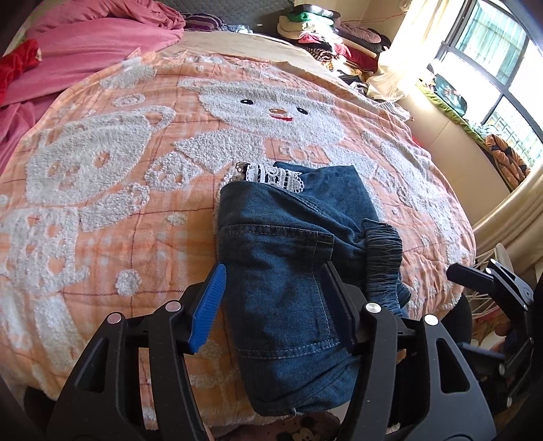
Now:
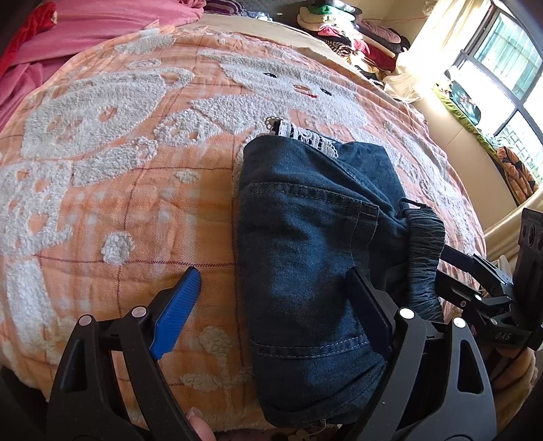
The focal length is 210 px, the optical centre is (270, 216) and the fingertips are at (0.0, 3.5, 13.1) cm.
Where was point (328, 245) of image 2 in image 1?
[291, 270]
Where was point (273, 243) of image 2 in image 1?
[244, 273]
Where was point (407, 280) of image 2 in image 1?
[366, 294]
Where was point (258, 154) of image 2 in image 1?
[230, 200]
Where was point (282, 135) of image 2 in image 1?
[249, 179]
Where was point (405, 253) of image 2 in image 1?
[363, 271]
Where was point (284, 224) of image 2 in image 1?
[252, 259]
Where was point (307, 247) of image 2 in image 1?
[271, 275]
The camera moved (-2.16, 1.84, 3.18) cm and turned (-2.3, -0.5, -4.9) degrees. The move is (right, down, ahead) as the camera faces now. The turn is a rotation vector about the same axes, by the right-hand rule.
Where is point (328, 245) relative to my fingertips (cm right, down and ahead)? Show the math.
In image 1: (291, 270)
Lens distortion: small
With the camera's turn undone = (291, 270) rotated by (2.3, 0.5, 4.9) degrees = (288, 263)
Parallax in x = 288 − 328 = -40 px
Pixels from centre = 288 − 270 = 18 px
Depth = (focal length × move right − pixels from centre × move ahead) ÷ parallax = (210 × (-2.16) − 18 × 3.18) ÷ (-40) = (-453.6 − 57.24) ÷ (-40) = -510.84 ÷ (-40) = 12.8 cm
Right of the camera = (x − centre x) × depth ÷ focal length = (328 − 270) × 12.8 ÷ 210 = 3.5 cm
Down from the camera = (y − centre y) × depth ÷ focal length = (245 − 216) × 12.8 ÷ 210 = 1.8 cm
Offset = (right, down, depth) − fingertips = (3.5, 1.8, 12.8) − (0.0, 3.5, 13.1) = (3.5, -1.7, -0.3) cm
Would the fingertips close on that exact spot? maybe
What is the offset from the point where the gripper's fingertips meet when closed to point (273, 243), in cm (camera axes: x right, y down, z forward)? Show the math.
In image 1: (244, 273)
Lens distortion: too large to triangulate
Depth by eye ≈ 11.3 cm
Right of the camera = (x − centre x) × depth ÷ focal length = (273 − 270) × 11.3 ÷ 210 = 0.2 cm
Down from the camera = (y − centre y) × depth ÷ focal length = (243 − 216) × 11.3 ÷ 210 = 1.5 cm
Offset = (right, down, depth) − fingertips = (0.2, 1.5, 11.3) − (0.0, 3.5, 13.1) = (0.2, -2.0, -1.8) cm
Would the fingertips close on that exact spot? no
